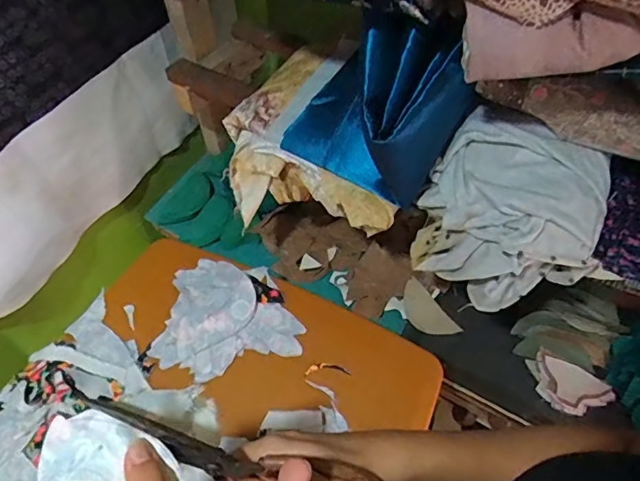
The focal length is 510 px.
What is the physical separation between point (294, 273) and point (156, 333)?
0.861 feet

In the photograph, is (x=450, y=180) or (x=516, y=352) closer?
(x=450, y=180)

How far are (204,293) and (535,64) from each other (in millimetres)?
501

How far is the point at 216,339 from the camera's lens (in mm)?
671

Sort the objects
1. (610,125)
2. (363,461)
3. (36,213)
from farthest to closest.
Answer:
(36,213)
(610,125)
(363,461)

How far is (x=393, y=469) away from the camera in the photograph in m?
0.32

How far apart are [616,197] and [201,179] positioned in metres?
0.70

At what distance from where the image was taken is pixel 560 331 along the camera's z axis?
740mm

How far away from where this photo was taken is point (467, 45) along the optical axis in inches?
16.54

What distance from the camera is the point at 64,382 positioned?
2.032 feet

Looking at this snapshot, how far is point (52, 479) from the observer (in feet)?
0.94

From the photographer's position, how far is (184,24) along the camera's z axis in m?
0.80

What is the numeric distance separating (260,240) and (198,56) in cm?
32.1

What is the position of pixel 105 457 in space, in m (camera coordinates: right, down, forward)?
(-0.122, 0.124, 0.290)

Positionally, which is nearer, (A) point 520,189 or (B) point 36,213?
(A) point 520,189

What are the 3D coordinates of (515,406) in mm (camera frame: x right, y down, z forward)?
(277, 235, 720)

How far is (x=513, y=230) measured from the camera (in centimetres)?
53.0

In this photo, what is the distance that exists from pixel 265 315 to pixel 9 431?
333mm

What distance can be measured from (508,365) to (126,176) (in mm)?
720

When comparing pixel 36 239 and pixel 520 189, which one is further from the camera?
pixel 36 239

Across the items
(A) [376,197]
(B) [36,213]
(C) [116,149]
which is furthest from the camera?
(C) [116,149]

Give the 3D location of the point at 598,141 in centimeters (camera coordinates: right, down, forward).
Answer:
(28.8, -10.2, 52.5)

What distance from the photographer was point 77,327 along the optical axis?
0.70 m
